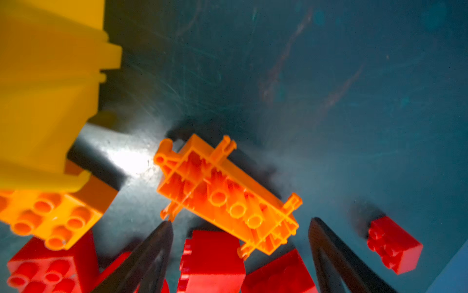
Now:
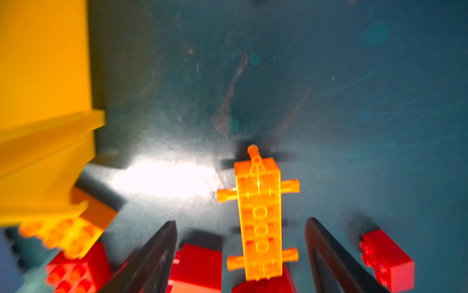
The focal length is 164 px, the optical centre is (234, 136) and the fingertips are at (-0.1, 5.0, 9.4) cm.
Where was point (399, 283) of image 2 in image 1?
[405, 265]
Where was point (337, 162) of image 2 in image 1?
[368, 147]
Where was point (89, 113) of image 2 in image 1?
[105, 39]
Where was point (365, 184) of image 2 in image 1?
[386, 172]
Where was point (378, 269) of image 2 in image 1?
[389, 253]
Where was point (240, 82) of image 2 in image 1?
[297, 42]
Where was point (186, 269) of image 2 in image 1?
[200, 258]
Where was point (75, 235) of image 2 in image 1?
[62, 218]
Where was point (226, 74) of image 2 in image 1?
[284, 29]
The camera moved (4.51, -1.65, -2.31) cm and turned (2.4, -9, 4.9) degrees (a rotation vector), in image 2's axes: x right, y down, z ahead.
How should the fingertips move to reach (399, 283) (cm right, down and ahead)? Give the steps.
In image 1: (405, 265)
Lens distortion: small
Without the rotation = (405, 265) rotated by (-2.4, 9, -4.9) degrees = (494, 287)
Shift in x = 494 - 399 = 95 px
Pixels from centre = 494 - 234 = 260 px
Depth = (focal length × move right - pixels from centre × move ahead) / shift = (164 × 4.51 - 260 × (-2.31)) / 95 = (739.64 - (-600.6)) / 95 = 1340.24 / 95 = 14.1 cm
Right of the camera ≈ 14.2 cm
Down from the camera ≈ 11.9 cm
Offset = (right, down, depth) - fingertips = (14.2, 11.9, 14.1) - (-0.1, 5.0, 9.4) = (14.3, 6.9, 4.7) cm
If I closed now, would that point be between the fingertips? no
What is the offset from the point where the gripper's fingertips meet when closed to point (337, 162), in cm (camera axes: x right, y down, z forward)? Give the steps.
In image 1: (368, 147)
Lens distortion: small
Without the rotation = (368, 147) rotated by (-2.4, 9, -4.9) degrees = (419, 142)
Shift in x = 419 - 337 = 82 px
Pixels from centre = 419 - 234 = 185 px
Depth = (focal length × move right - pixels from centre × move ahead) / shift = (164 × 4.51 - 185 × (-2.31)) / 82 = (739.64 - (-427.35)) / 82 = 1166.99 / 82 = 14.2 cm
Right of the camera ≈ 8.9 cm
Down from the camera ≈ 2.1 cm
Offset = (right, down, depth) - fingertips = (8.9, 2.1, 14.2) - (-0.1, 5.0, 9.4) = (9.0, -2.9, 4.8) cm
If I closed now, would that point be between the fingertips? no
